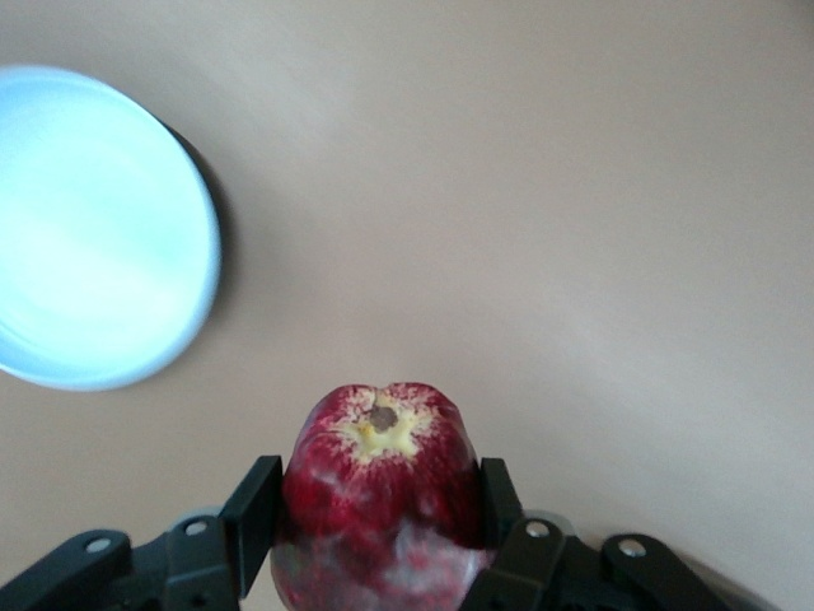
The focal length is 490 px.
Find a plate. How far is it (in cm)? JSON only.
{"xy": [111, 242], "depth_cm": 33.7}
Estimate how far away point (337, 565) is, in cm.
12.9
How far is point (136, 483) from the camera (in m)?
0.374
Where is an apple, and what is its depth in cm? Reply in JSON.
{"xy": [379, 528], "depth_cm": 12.6}
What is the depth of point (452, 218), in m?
0.345
